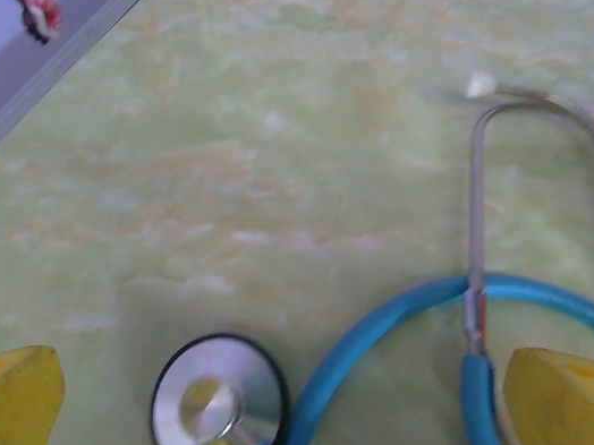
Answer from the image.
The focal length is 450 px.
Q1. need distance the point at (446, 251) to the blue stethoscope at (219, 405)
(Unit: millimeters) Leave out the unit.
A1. 105

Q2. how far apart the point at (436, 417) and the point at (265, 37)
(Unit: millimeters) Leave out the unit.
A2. 225

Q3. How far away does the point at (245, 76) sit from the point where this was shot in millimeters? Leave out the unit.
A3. 248

